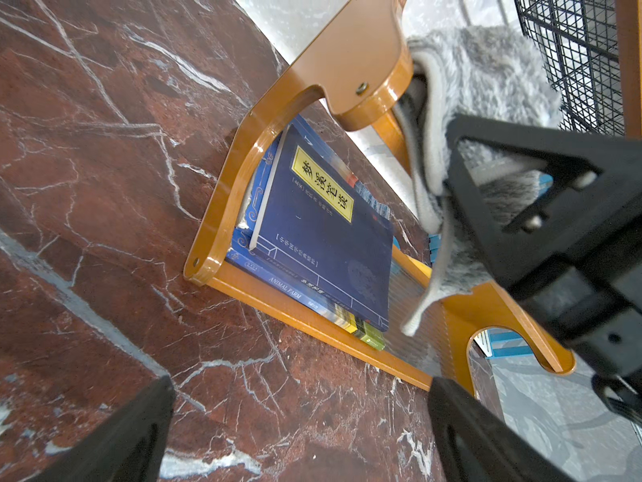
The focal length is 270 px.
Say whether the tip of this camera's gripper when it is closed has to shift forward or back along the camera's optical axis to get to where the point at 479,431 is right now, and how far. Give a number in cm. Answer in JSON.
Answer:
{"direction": "back", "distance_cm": 2.3}

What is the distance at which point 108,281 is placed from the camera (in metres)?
0.151

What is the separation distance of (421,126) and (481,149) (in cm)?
3.0

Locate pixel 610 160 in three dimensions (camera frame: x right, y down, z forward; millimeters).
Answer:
(106, -28, 108)

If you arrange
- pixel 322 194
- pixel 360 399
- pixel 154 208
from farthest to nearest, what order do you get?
pixel 360 399 → pixel 322 194 → pixel 154 208

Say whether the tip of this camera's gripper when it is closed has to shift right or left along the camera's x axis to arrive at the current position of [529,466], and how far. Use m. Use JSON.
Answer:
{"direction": "right", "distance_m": 0.052}

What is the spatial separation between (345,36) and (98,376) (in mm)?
227

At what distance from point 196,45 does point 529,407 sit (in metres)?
0.976

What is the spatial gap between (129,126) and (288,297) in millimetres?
174

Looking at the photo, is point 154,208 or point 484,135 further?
point 154,208

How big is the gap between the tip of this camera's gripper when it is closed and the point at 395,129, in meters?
0.114

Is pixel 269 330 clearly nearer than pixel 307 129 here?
Yes

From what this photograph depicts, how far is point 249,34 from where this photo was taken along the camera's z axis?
1.197 feet

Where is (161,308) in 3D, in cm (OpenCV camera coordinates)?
(-10.5, 4.1, 17.0)

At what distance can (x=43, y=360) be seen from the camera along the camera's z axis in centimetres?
12.1

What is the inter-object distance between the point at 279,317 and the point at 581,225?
0.180m

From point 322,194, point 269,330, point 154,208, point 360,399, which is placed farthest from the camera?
point 360,399

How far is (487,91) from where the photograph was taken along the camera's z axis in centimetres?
13.7

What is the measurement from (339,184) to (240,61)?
196 millimetres

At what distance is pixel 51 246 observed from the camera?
136 mm

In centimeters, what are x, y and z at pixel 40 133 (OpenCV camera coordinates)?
(-16.8, -6.0, 14.8)

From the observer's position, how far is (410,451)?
13.28 inches

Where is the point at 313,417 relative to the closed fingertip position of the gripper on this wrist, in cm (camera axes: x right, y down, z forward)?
(0.0, 9.5, 14.3)

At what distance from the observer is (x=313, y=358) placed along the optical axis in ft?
0.855

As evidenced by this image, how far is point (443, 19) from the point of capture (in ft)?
1.350

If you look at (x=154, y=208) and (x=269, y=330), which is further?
(x=269, y=330)

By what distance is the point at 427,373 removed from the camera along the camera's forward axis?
0.424 m
